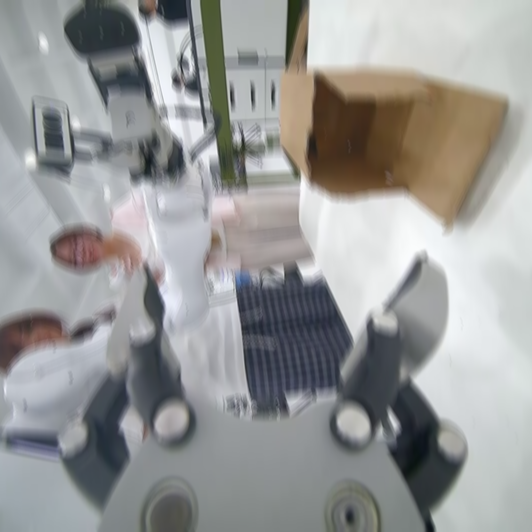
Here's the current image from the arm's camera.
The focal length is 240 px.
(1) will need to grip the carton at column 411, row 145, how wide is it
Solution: The carton at column 411, row 145: about 0.09 metres.
